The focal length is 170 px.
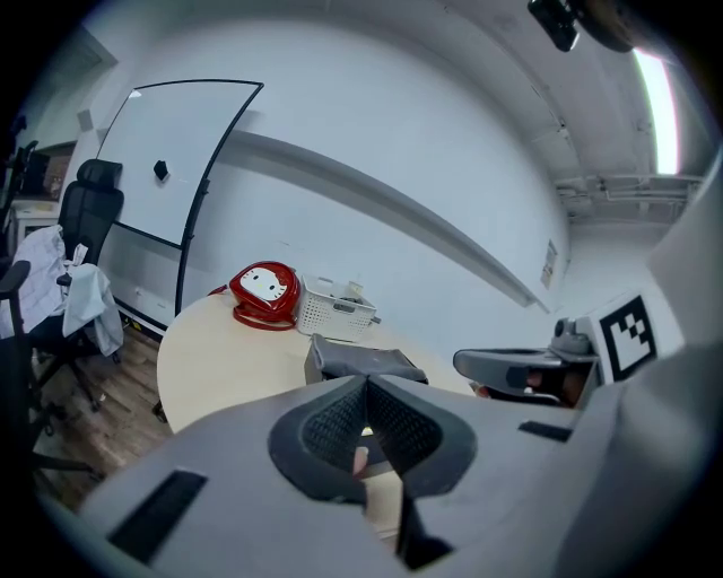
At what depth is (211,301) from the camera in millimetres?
435

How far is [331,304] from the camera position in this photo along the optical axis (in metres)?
0.495

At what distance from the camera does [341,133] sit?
711 mm

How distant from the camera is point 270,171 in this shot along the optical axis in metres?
0.781

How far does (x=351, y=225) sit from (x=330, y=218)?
0.430 feet

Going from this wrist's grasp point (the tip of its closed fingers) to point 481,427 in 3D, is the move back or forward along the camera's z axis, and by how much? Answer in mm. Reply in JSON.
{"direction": "back", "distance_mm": 69}

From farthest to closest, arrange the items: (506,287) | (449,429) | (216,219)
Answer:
(506,287)
(216,219)
(449,429)

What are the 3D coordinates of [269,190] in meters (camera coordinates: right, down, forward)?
(-0.525, -0.554, 0.806)

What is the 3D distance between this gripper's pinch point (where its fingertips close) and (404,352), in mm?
594

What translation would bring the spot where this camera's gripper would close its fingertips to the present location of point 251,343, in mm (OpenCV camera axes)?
(-275, 78, 245)

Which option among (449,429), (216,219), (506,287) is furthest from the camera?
(506,287)

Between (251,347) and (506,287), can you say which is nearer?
(251,347)

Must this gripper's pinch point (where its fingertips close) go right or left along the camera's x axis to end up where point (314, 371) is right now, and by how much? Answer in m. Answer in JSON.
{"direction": "left", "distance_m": 0.093}

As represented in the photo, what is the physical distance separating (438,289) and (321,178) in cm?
108.5

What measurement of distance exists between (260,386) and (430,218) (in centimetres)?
117.1

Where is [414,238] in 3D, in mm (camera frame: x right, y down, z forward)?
(338, -334, 1083)

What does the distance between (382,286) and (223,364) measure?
0.937 metres

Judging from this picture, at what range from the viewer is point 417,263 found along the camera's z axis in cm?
112.4

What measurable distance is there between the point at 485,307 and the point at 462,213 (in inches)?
36.61

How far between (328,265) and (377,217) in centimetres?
42.5

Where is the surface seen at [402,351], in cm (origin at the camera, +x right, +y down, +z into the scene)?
(15.9, 25.3, 65.1)

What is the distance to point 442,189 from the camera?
0.914 meters

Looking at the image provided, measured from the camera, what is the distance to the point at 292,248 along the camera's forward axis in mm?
908

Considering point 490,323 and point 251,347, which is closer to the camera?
point 251,347

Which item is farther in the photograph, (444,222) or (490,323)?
(490,323)

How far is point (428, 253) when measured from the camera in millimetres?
1131

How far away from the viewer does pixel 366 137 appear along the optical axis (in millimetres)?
745
